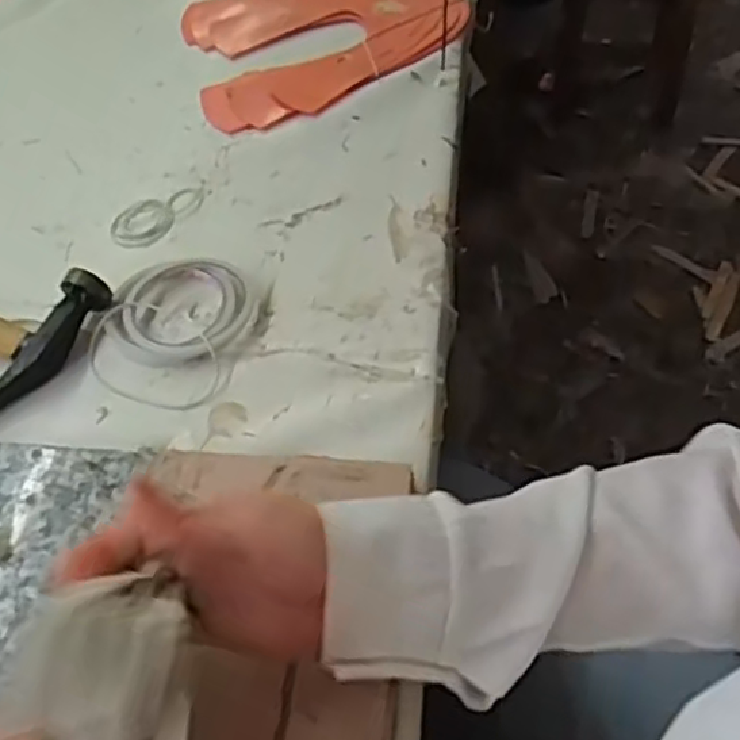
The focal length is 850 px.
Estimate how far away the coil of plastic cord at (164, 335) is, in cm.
58.7
